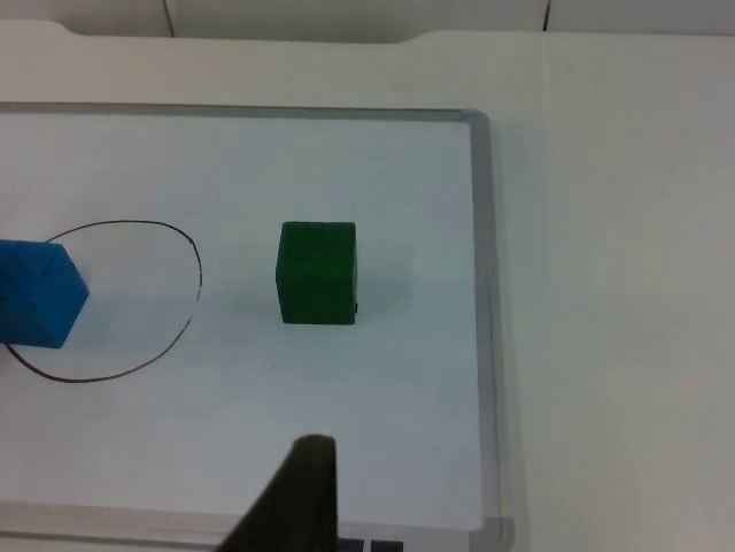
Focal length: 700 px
Which is nearer in depth, the spot at pixel column 279, row 247 or the spot at pixel column 466, row 167?
the spot at pixel column 279, row 247
Note to self: check how much farther the spot at pixel column 422, row 64 is from the camera than the spot at pixel column 219, row 193. Report lengths in cm.
11.2 centimeters
Give me the range from the camera to the spot at pixel column 165, row 332. Report lengths in cm.
47.0 centimeters
Distance of the spot at pixel column 463, row 216 from the lens? Report lengths in cm.
52.9 centimeters
Estimate how far the spot at pixel column 466, row 167 lies from the spot at pixel column 463, row 216 in the physical scene. Report lengths in cm.
5.7 centimeters
What's the camera's distance to the spot at pixel column 473, row 367? Report lengths in cm.
44.2 centimeters
Could you work out the distance between the spot at pixel column 422, row 64 and the spot at pixel column 279, row 247? Report lengths in cm.
31.2 centimeters
Please estimate how far the spot at pixel column 219, row 193 lies from the spot at pixel column 165, row 332. Report lengths in cm.
13.9 centimeters
